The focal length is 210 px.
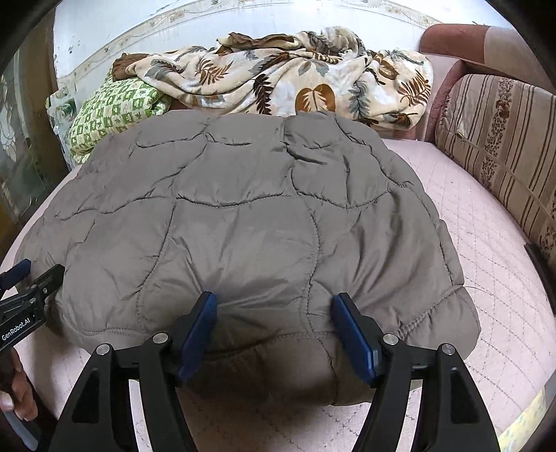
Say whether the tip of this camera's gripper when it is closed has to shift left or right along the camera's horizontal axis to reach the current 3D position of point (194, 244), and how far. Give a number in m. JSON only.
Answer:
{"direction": "left", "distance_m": 0.046}

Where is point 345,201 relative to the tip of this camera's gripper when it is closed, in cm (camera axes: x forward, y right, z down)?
(1.1, 4.8, -6.3)

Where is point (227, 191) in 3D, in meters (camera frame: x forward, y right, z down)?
(0.138, -0.031, -0.032)

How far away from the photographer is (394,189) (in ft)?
0.489

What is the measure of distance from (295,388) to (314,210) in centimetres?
10.2

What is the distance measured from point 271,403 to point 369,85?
67.0 cm

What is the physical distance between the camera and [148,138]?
19.9 centimetres

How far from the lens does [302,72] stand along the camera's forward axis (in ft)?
1.485

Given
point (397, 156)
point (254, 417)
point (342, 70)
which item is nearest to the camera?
point (254, 417)

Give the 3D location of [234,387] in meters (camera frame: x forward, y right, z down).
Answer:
(0.081, -0.019, 0.069)

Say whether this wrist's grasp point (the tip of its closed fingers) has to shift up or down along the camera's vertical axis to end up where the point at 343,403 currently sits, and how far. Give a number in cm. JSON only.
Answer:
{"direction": "down", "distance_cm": 4.4}

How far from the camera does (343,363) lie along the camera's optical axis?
80mm

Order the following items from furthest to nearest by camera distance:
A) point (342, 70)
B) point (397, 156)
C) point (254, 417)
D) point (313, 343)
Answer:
1. point (342, 70)
2. point (397, 156)
3. point (254, 417)
4. point (313, 343)

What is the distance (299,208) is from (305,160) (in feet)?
0.215

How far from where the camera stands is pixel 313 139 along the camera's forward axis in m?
0.209

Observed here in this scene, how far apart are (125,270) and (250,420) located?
0.418 ft

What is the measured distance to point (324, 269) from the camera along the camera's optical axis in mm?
107

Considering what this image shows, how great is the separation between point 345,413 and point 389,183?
182mm

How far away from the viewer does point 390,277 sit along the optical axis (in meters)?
0.100

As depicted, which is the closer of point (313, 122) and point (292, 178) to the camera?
point (292, 178)

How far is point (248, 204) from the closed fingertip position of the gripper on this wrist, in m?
0.061

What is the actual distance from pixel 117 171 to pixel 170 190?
0.096m

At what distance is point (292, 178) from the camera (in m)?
0.155

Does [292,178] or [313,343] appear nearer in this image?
[313,343]

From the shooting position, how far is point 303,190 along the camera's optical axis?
0.478ft

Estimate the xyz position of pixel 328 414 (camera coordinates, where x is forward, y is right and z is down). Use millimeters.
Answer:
(109, 38, 123)

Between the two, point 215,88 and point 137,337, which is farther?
point 215,88
